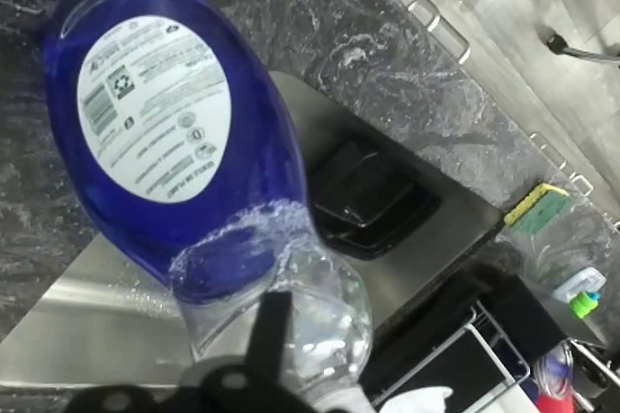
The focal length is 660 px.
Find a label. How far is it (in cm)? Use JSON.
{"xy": [152, 76], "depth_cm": 30.2}
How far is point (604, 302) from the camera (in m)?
1.541
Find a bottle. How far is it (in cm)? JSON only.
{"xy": [172, 128], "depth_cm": 28.6}
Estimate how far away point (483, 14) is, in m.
1.966
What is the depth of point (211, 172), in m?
0.273
